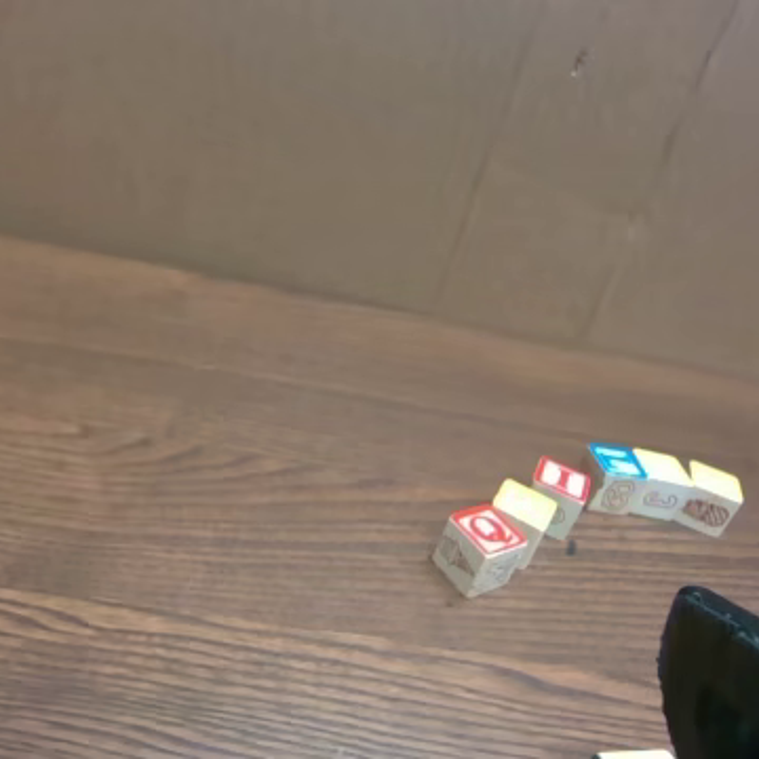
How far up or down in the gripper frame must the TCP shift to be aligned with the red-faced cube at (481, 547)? 0.140 m down
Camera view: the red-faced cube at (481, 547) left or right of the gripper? right
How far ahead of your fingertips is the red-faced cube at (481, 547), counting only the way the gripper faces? approximately 0.185 m
